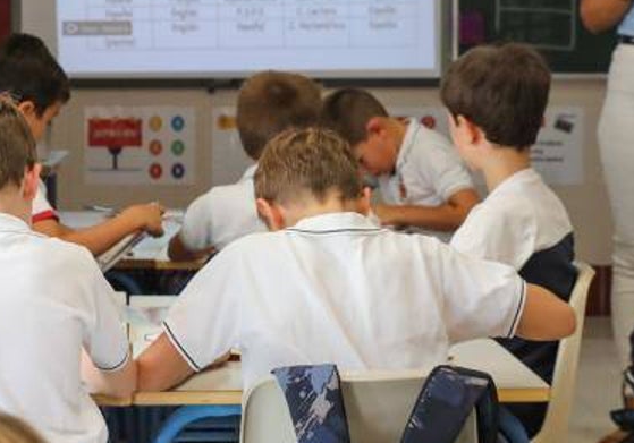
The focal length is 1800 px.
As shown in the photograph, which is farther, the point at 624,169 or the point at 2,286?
the point at 624,169

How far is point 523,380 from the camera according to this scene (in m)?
3.07

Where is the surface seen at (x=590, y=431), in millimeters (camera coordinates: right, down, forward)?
(819, 628, 5409)

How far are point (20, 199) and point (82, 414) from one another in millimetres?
412

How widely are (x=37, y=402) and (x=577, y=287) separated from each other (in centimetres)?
118

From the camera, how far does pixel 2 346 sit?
2.71 metres

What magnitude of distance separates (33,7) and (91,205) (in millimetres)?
789

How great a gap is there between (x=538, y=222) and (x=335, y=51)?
329 cm

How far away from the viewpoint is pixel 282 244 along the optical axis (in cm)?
292

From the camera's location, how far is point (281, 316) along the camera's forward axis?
9.46ft

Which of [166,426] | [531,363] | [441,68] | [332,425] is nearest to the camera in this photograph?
[332,425]

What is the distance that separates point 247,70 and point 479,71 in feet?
10.1

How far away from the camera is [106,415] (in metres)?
3.71

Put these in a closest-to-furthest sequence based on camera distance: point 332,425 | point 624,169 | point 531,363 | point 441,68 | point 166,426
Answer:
1. point 332,425
2. point 166,426
3. point 531,363
4. point 624,169
5. point 441,68

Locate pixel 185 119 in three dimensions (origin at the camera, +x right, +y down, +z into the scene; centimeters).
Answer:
(-51, -39, 692)

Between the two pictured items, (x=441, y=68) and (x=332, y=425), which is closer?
(x=332, y=425)

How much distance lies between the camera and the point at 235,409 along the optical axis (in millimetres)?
3030

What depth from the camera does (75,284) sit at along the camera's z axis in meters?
2.77

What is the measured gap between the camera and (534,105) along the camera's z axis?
12.8ft

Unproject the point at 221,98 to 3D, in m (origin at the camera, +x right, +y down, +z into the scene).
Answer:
(-0.37, -0.47, 6.91)

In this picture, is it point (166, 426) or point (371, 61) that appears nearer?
point (166, 426)

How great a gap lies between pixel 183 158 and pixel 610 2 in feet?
7.21

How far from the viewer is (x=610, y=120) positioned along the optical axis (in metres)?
5.34
